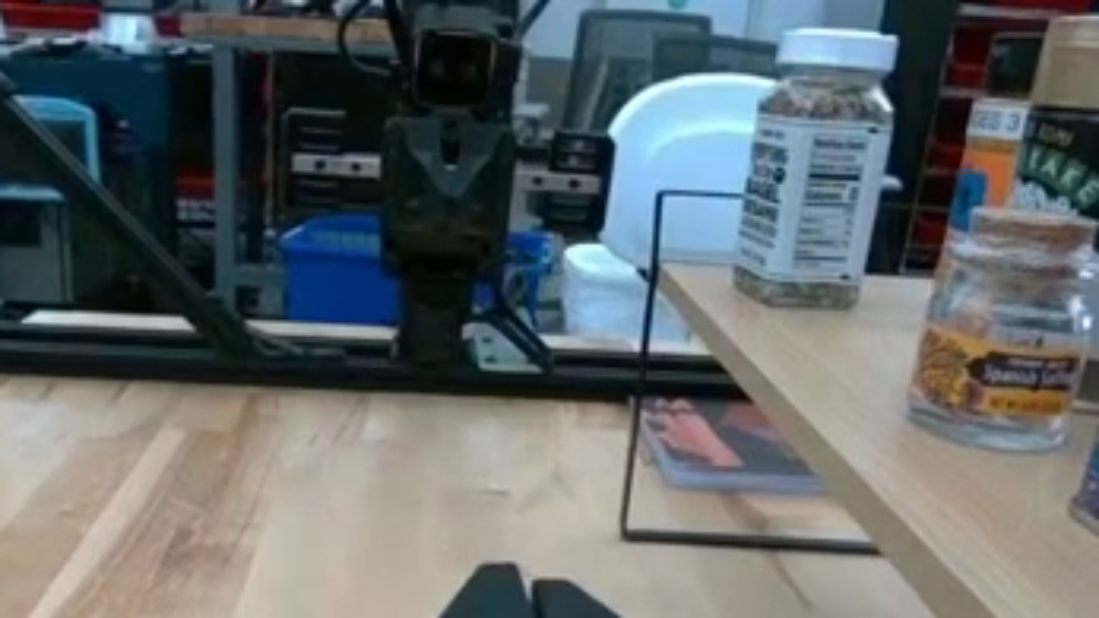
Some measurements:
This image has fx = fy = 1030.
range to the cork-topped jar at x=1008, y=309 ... 0.266 m
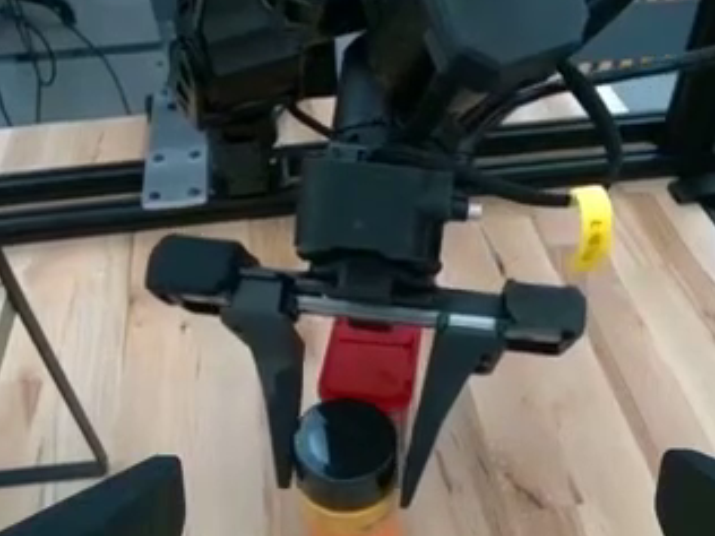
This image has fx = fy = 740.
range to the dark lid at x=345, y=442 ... 0.305 m
